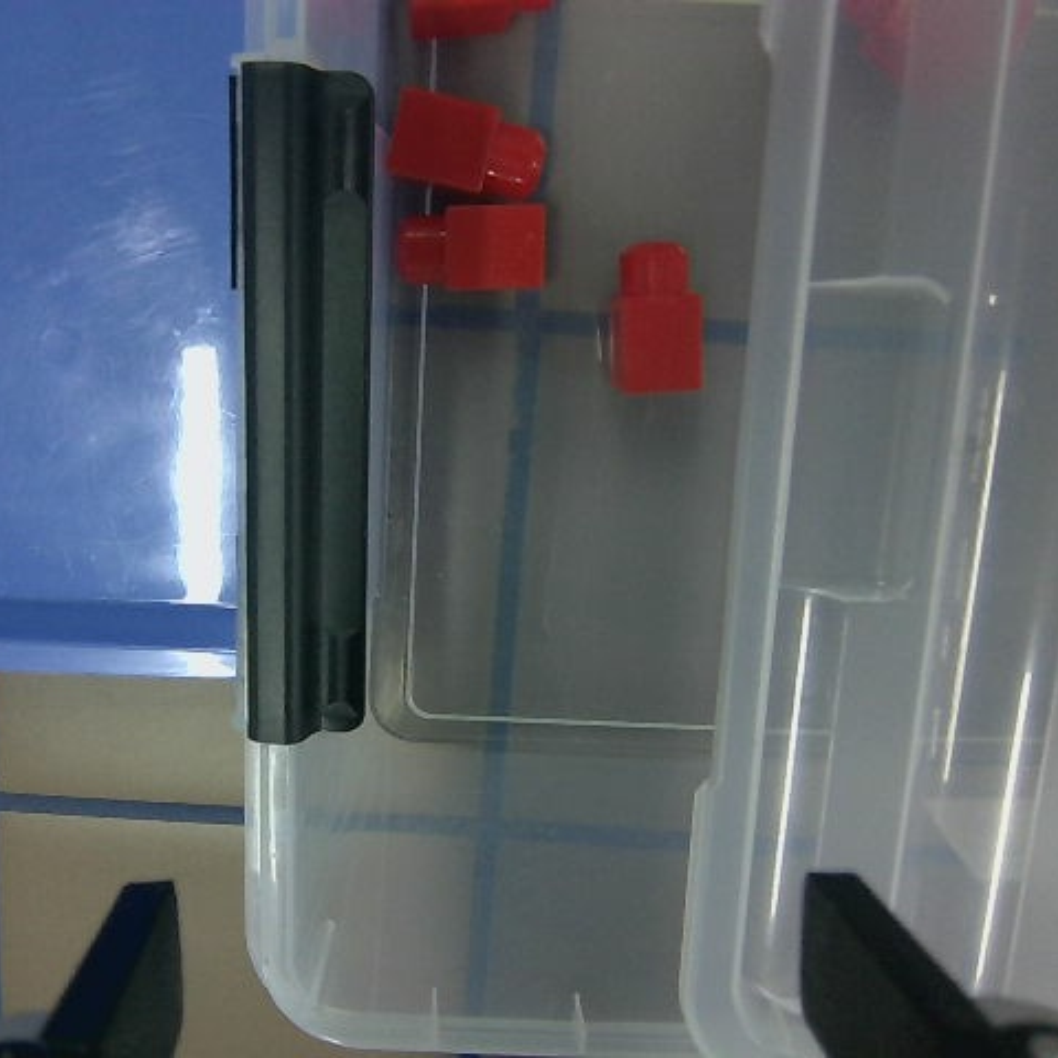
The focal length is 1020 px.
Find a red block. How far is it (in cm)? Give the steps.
Pixel: (450, 142)
Opposite edges: (395, 130), (544, 162)
Size in pixels = √((544 − 395)² + (162 − 130)²) = 152 px
True size ≈ 5.8 cm
Depth = focal length × true size ÷ size in pixels = 1020 × 5.8 ÷ 152 = 38.9 cm
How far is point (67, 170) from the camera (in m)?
0.418
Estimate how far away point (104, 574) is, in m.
0.455
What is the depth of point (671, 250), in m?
0.394
